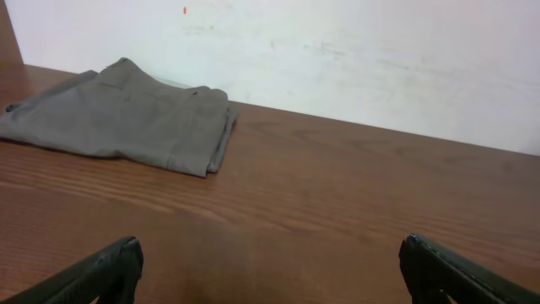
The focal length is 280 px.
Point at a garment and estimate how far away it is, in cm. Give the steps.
Location: (111, 114)
Endpoints: (37, 94), (230, 129)
Size in the image = sqrt((230 - 37)^2 + (129 - 94)^2) = 196 px
Actual size: about 31.2 cm
Distance = focal length * actual size / size in the image = 280 * 31.2 / 196 = 44.6 cm
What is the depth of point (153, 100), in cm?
46.9
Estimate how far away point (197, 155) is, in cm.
38.7
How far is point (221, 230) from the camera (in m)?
0.307
